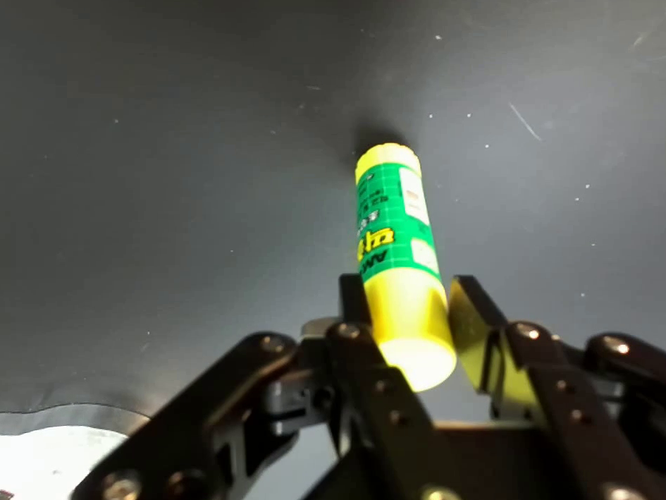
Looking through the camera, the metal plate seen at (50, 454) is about 14.1 inches away.
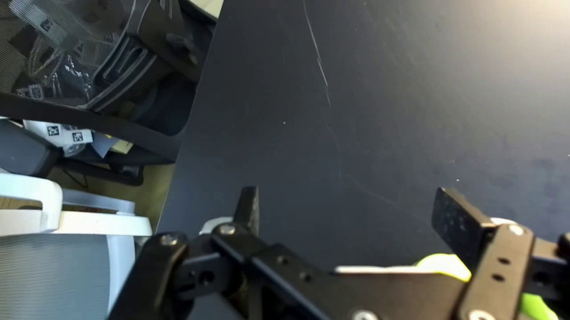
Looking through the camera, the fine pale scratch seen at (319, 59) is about 14.8 inches away.
